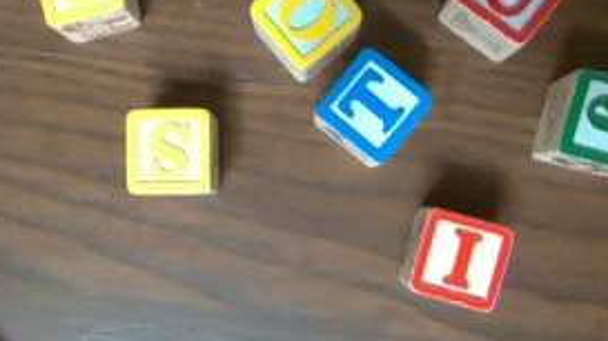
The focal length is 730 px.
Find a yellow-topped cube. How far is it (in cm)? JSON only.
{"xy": [170, 132], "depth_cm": 25.7}
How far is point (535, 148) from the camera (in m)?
0.27
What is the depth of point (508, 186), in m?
0.27
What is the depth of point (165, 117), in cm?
25.7
